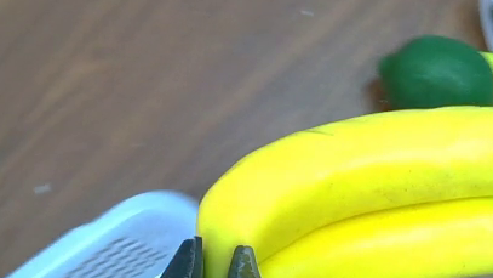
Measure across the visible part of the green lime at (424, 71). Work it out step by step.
True span: about 7.5 cm
Endpoints: (380, 74), (490, 69)
Span in pixels = sqrt((490 - 380)^2 + (74 - 69)^2) = 110 px
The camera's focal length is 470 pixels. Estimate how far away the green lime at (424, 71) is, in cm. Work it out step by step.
Depth = focal length * true span / span in pixels = 470 * 7.5 / 110 = 32.0 cm
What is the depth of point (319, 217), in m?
0.16
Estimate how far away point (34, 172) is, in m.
0.40
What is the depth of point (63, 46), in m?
0.41
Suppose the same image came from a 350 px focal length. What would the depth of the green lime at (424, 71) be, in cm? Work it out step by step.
Depth = focal length * true span / span in pixels = 350 * 7.5 / 110 = 23.9 cm
